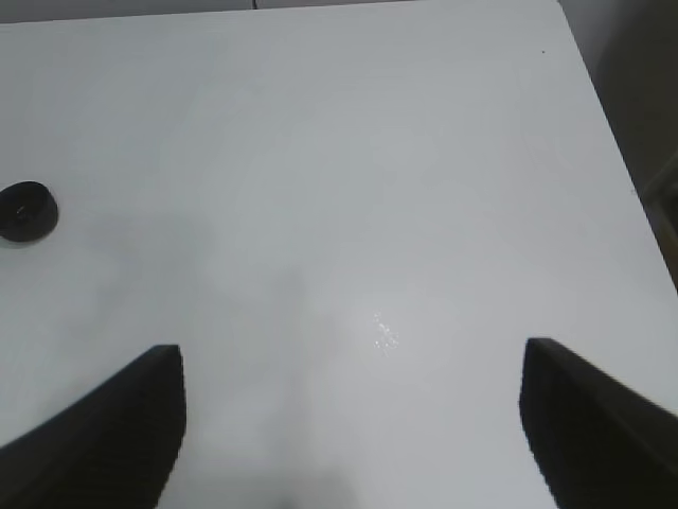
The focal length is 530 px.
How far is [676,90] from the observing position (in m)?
0.685

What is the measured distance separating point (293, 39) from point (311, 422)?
39.6 centimetres

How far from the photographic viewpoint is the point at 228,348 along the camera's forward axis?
373mm

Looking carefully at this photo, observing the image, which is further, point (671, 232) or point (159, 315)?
point (671, 232)

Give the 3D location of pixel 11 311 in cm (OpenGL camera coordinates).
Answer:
(-24.0, -5.5, -39.1)

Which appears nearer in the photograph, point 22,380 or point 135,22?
point 22,380

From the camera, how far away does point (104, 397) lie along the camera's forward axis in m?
0.092

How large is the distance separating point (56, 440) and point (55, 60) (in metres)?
0.569

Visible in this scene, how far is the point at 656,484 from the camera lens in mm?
72

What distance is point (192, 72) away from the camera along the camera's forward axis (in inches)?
21.08

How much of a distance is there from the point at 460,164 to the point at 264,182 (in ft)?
0.563

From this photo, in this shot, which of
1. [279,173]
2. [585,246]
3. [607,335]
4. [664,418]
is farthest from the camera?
[279,173]

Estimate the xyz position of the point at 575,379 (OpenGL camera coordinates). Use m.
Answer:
(0.042, -0.026, -0.096)

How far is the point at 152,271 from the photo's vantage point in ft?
1.339

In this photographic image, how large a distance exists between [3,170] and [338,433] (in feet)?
1.203

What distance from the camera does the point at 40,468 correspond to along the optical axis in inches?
2.82

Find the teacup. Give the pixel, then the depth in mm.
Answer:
(27, 210), 422 mm

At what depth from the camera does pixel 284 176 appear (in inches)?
18.08
